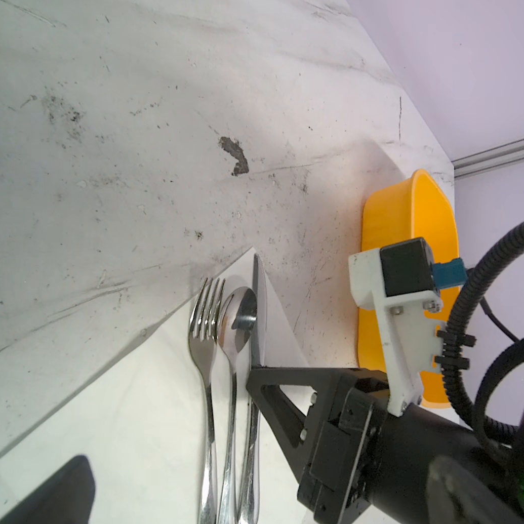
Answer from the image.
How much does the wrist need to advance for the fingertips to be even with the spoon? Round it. 15 centimetres.
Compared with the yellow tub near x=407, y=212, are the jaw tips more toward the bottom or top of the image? Bottom.
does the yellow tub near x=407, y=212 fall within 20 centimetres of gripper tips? Nope.
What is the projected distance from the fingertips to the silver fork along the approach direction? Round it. 14 centimetres.
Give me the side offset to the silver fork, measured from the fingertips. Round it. 4 centimetres left.
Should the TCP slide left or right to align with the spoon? Left.
